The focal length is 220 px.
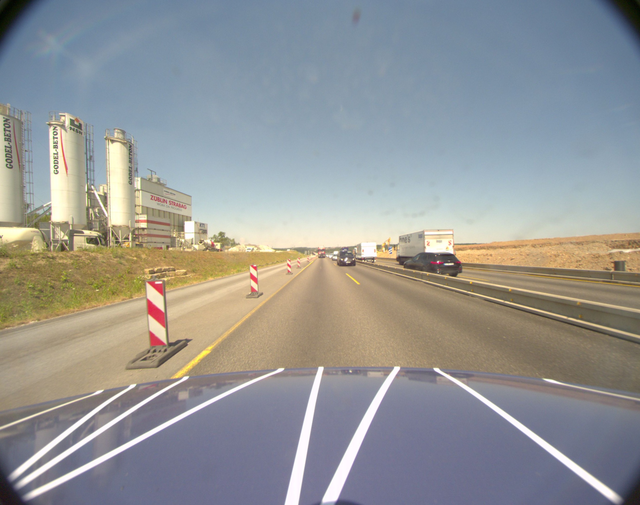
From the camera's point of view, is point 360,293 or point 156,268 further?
point 156,268

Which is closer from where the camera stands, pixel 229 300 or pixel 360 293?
pixel 229 300

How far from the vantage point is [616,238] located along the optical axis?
31407 millimetres

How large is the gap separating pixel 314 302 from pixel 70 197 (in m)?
37.0

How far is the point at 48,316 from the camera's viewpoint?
6.89 m

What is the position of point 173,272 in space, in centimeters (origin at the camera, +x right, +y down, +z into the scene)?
(-1181, 138, 1799)

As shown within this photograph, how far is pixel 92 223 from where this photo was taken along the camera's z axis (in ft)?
98.8

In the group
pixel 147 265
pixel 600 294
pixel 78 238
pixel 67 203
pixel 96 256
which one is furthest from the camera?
pixel 67 203

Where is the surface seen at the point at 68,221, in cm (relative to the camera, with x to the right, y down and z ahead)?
(-3068, -403, 2724)

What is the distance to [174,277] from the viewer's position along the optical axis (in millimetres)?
16648

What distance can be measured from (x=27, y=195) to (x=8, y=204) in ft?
7.17

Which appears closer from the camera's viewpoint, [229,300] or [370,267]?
[229,300]

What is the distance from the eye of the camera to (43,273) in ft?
33.1

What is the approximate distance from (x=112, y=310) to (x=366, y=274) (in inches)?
548

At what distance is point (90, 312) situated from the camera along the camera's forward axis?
7.68m

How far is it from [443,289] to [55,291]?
1624 cm

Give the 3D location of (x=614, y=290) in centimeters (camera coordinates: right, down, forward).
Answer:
(1104, 133, 845)

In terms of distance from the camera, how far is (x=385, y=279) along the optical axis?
44.2 feet

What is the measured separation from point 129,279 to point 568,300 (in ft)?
66.3

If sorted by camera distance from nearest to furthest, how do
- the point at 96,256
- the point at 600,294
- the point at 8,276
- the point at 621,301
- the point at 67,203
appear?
the point at 621,301, the point at 600,294, the point at 8,276, the point at 96,256, the point at 67,203

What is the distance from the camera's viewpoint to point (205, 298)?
9.13 metres

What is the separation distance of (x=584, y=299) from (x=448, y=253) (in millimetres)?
11440

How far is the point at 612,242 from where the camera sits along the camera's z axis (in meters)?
31.5
